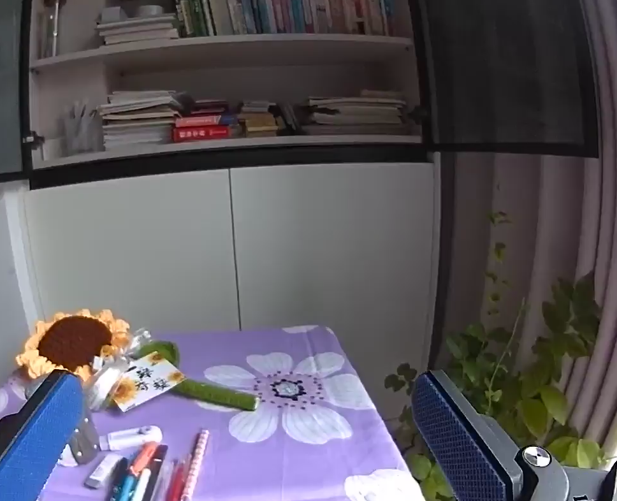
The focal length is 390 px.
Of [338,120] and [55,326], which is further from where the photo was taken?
[338,120]

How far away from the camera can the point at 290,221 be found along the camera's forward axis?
934 millimetres

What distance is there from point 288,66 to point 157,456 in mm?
1136

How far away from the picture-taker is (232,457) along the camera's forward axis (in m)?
0.405

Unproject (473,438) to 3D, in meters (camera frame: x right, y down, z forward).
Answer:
(0.040, 0.042, 0.078)

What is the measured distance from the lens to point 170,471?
36.9 cm

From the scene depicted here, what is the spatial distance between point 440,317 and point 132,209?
88.0 cm

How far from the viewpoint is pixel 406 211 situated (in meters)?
0.991

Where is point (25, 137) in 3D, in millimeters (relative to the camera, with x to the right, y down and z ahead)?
(-679, -285, 750)

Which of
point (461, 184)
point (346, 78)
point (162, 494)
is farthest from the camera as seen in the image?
point (346, 78)

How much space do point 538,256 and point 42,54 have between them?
1.264m

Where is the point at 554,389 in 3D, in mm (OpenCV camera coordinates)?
(449, 237, 570)

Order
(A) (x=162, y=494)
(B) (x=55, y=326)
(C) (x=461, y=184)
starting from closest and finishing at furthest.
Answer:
(A) (x=162, y=494) → (B) (x=55, y=326) → (C) (x=461, y=184)

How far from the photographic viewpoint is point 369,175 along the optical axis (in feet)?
3.112

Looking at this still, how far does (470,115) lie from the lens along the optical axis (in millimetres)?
817

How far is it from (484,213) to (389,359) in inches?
19.03

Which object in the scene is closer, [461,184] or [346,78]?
[461,184]

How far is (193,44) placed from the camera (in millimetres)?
836

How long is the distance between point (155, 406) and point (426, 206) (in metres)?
0.801

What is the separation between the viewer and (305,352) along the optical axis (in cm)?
66.4

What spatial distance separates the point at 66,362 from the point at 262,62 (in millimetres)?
979

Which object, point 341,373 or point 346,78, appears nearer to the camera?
point 341,373

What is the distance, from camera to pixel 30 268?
813 mm
